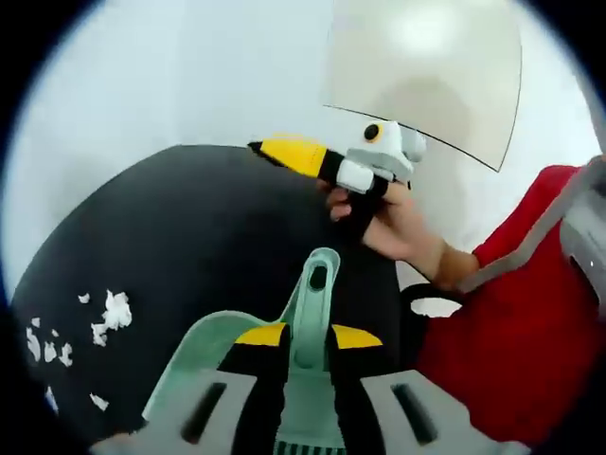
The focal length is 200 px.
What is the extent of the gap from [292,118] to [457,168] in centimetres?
49.9

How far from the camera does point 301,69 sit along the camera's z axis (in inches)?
15.31

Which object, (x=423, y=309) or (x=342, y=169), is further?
(x=423, y=309)

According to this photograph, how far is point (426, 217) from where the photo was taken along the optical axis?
0.56 m

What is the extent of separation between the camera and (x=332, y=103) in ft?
1.43

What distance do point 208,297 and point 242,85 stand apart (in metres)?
0.56

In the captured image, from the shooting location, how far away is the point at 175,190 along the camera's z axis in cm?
31.2

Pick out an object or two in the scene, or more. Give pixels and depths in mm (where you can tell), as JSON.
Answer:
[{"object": "red sleeve", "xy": [511, 313]}, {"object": "black counter", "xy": [189, 246], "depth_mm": 212}, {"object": "pale green plastic dustpan", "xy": [194, 355], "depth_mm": 115}, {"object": "pale green plastic broom handle", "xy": [313, 294], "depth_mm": 132}]

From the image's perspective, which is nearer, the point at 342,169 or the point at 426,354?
the point at 342,169

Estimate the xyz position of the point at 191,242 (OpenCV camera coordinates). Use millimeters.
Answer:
(-146, 11, 218)

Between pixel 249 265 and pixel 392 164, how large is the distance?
0.19m

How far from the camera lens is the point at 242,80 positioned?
423 mm

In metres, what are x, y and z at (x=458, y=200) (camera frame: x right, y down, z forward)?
(0.472, -0.103, 0.499)

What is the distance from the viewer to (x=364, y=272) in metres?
0.22

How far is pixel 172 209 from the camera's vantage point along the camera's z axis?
264mm

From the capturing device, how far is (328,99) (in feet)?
1.41

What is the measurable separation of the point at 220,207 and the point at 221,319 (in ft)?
0.65

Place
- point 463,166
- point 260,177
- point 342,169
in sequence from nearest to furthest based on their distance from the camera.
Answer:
point 342,169 → point 260,177 → point 463,166
